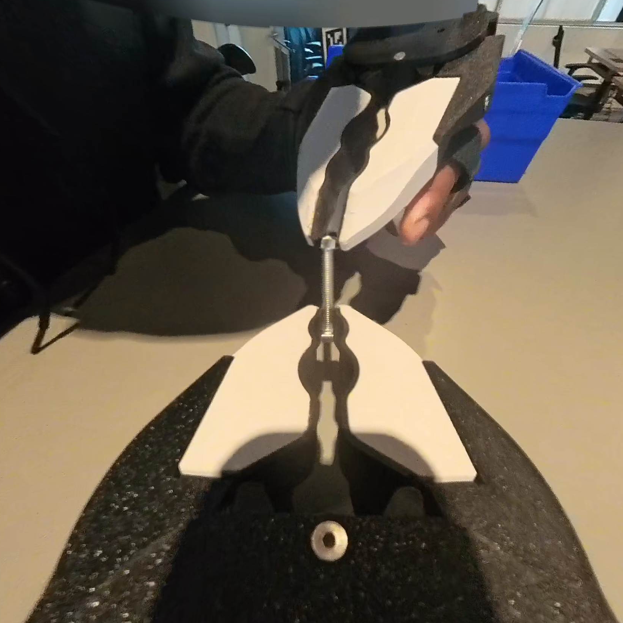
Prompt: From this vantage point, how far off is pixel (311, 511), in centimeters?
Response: 14.7 cm

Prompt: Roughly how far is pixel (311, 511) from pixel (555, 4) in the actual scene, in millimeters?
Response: 7025 mm

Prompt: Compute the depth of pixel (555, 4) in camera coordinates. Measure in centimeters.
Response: 436.9 cm

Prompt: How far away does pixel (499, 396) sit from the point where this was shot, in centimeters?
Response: 18.5 cm

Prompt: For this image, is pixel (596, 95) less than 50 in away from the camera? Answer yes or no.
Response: no

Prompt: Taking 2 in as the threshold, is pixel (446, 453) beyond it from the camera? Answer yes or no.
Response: yes

